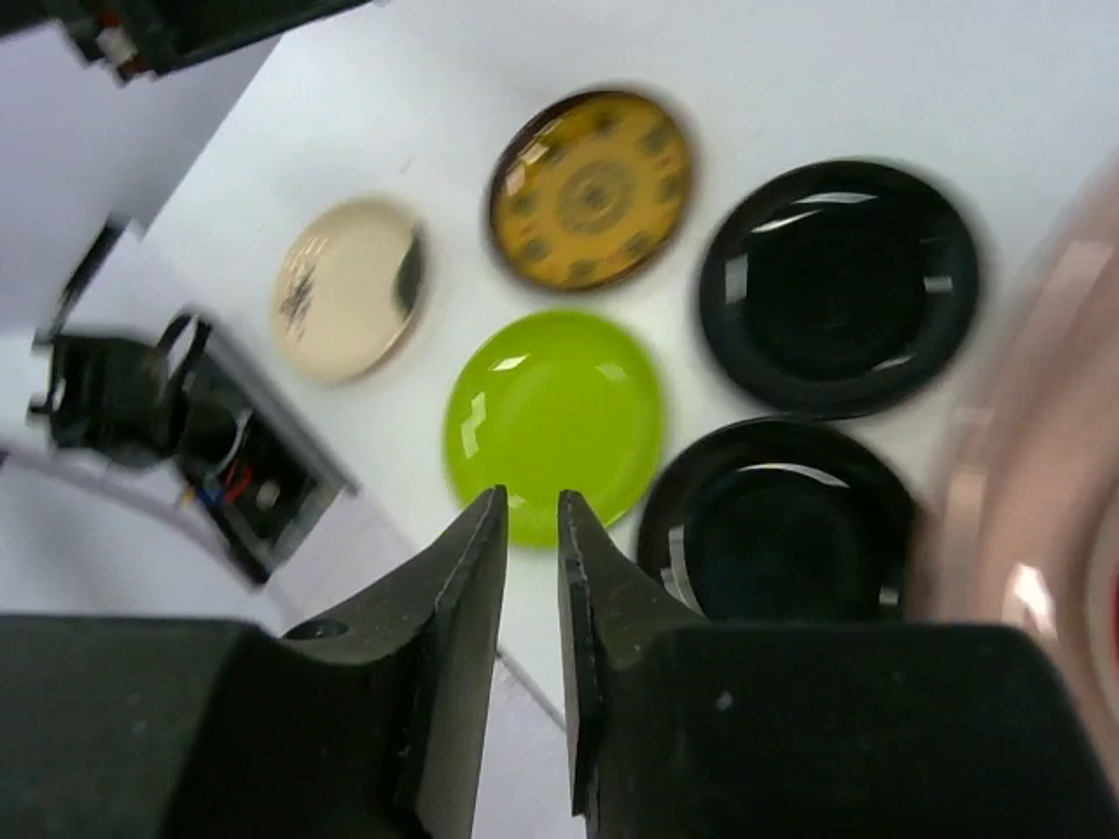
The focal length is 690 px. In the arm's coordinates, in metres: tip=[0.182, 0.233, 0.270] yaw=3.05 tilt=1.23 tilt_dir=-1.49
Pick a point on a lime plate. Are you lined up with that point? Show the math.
Lime plate: pixel (556, 402)
Where the gripper would land, going straight down: (744, 587)
Gap right in the picture ~ -0.108 m
Gap up in the picture ~ 0.117 m
Picture right, in the arm's axes = (cos(yaw), sin(yaw)) = (cos(3.05), sin(3.05)) = (-0.996, 0.091)
Picture up, in the arm's axes = (-sin(yaw), cos(yaw)) = (-0.091, -0.996)
Move = gap right * picture right + gap up * picture up = -0.108 * (-0.996, 0.091) + 0.117 * (-0.091, -0.996) = (0.097, -0.126) m
Target = tip + move = (0.182, 0.233) + (0.097, -0.126) = (0.279, 0.107) m
Distance to move = sqrt(0.097**2 + (-0.126)**2) = 0.159 m
Lined up (within 0.02 m)? 0.159 >= 0.02, so no
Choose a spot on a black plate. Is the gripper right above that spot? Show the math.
Black plate: pixel (841, 275)
Where the gripper would land, going straight down: (744, 587)
Gap right in the picture ~ 0.066 m
Gap up in the picture ~ 0.166 m
Picture right, in the arm's axes = (cos(yaw), sin(yaw)) = (cos(3.05), sin(3.05)) = (-0.996, 0.091)
Picture up, in the arm's axes = (-sin(yaw), cos(yaw)) = (-0.091, -0.996)
Move = gap right * picture right + gap up * picture up = 0.066 * (-0.996, 0.091) + 0.166 * (-0.091, -0.996) = (-0.081, -0.159) m
Target = tip + move = (0.182, 0.233) + (-0.081, -0.159) = (0.101, 0.074) m
Distance to move = sqrt((-0.081)**2 + (-0.159)**2) = 0.178 m
Lined up (within 0.02 m)? 0.178 >= 0.02, so no
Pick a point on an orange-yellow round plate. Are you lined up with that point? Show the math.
Orange-yellow round plate: pixel (591, 182)
Where the gripper would land, going straight down: (744, 587)
Gap right in the picture ~ -0.081 m
Gap up in the picture ~ 0.269 m
Picture right, in the arm's axes = (cos(yaw), sin(yaw)) = (cos(3.05), sin(3.05)) = (-0.996, 0.091)
Picture up, in the arm's axes = (-sin(yaw), cos(yaw)) = (-0.091, -0.996)
Move = gap right * picture right + gap up * picture up = -0.081 * (-0.996, 0.091) + 0.269 * (-0.091, -0.996) = (0.056, -0.275) m
Target = tip + move = (0.182, 0.233) + (0.056, -0.275) = (0.238, -0.042) m
Distance to move = sqrt(0.056**2 + (-0.275)**2) = 0.281 m
Lined up (within 0.02 m)? 0.281 >= 0.02, so no
